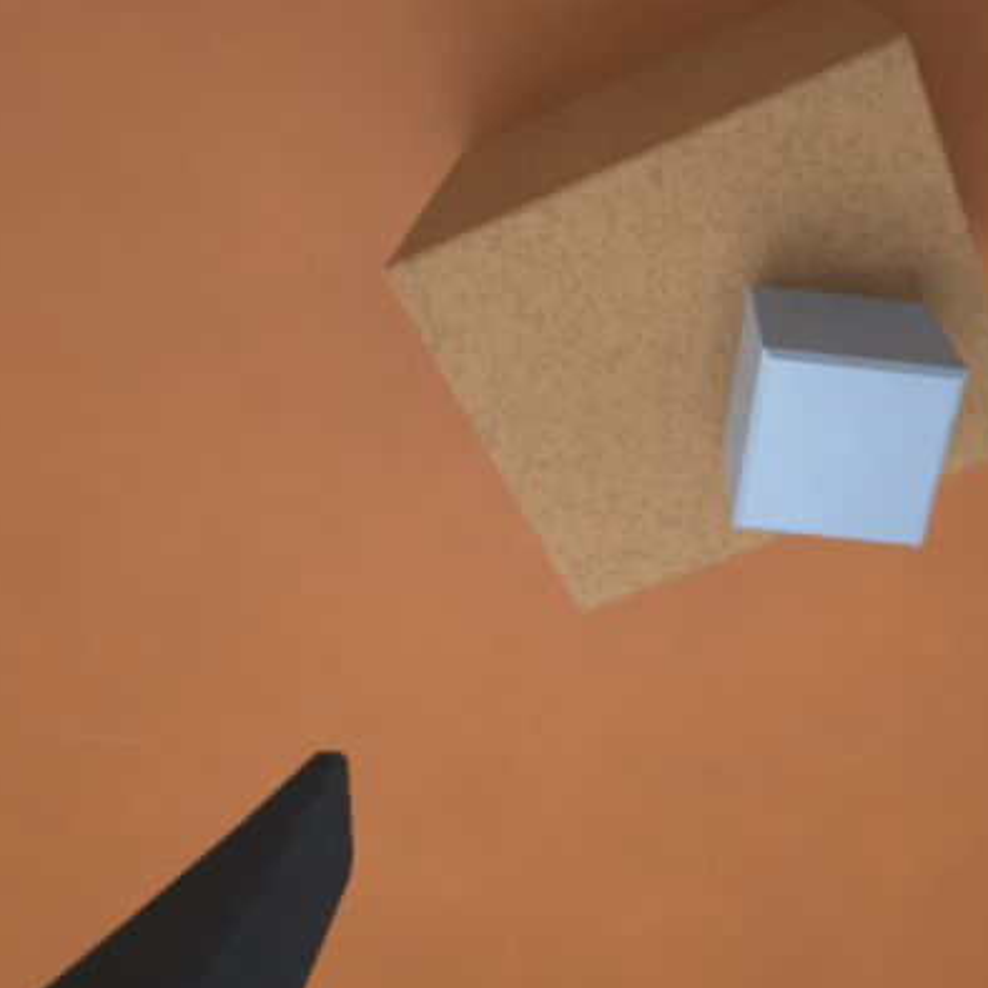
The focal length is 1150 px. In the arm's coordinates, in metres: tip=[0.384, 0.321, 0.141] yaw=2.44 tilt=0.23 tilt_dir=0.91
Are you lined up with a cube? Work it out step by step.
Cube: at (838, 415)
Where the gripper would land: (714, 422)
Gap right in the image ≈ 0.018 m
Gap up in the image ≈ 0.016 m
Image right, in the arm's axes = (cos(yaw), sin(yaw)) = (cos(2.44), sin(2.44)) = (-0.764, 0.645)
Image up, in the arm's axes = (-sin(yaw), cos(yaw)) = (-0.645, -0.764)
Move = gap right · image right + gap up · image up = 0.018 · (-0.764, 0.645) + 0.016 · (-0.645, -0.764) = (-0.024, -0.001) m
Goal = tip + move = (0.384, 0.321) + (-0.024, -0.001) = (0.360, 0.320) m
Length of the move = √((-0.024)² + (-0.001)²) = 0.024 m
Lined up (within 0.02 m)? 0.024 ≥ 0.02, so no
